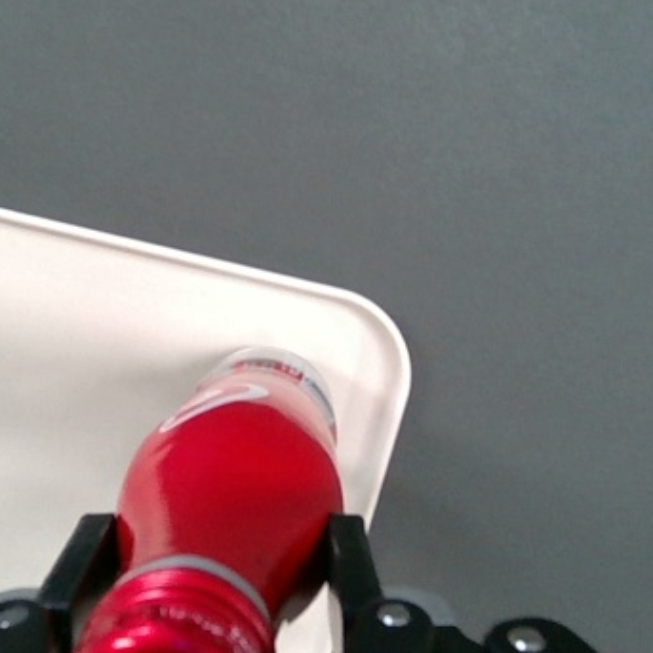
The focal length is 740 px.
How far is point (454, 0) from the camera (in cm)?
26.6
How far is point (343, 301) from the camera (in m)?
0.284
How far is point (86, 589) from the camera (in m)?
0.128
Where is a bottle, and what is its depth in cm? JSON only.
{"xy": [231, 497], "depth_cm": 13.8}
